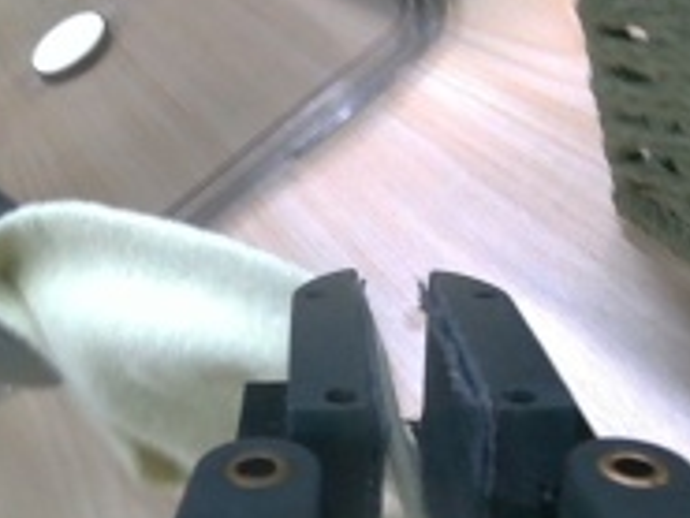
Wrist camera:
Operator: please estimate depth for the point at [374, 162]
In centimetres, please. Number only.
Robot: 23.4
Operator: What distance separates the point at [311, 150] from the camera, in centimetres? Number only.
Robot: 24.7
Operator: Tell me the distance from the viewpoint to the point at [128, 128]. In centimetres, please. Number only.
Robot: 29.4
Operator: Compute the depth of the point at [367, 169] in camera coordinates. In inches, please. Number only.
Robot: 9.2
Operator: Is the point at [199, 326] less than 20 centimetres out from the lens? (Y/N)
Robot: Y
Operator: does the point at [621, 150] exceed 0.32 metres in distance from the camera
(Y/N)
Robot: N
